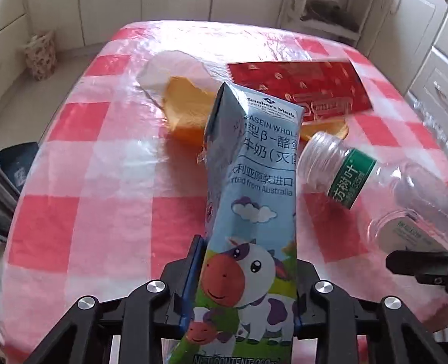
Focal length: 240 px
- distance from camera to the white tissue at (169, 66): 0.23 m
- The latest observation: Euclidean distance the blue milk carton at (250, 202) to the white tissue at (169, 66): 0.21 m
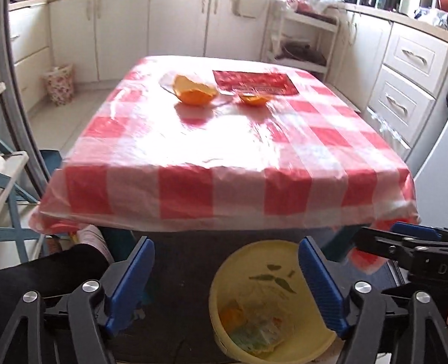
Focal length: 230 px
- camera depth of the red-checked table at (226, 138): 0.28 m
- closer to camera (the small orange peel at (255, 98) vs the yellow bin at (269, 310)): The small orange peel
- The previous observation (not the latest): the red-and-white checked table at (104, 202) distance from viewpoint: 0.15 m
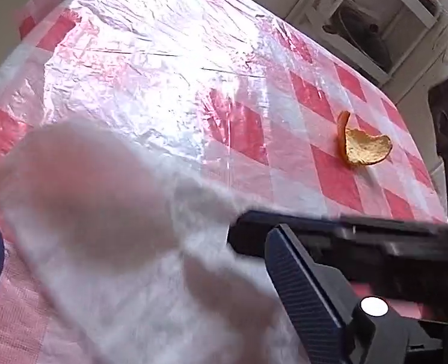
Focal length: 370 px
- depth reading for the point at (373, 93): 0.53 m
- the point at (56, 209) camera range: 0.13 m
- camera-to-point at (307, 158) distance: 0.28 m
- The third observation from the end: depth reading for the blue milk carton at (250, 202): 0.08 m
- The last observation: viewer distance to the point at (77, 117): 0.16 m
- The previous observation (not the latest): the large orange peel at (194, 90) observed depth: 0.32 m
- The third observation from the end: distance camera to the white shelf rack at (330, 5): 0.85 m
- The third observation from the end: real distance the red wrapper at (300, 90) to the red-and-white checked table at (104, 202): 0.18 m
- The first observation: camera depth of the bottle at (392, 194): 0.11 m
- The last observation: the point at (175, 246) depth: 0.16 m
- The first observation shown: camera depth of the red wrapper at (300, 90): 0.19 m
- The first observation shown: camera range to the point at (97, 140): 0.18 m
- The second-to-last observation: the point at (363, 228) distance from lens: 0.15 m
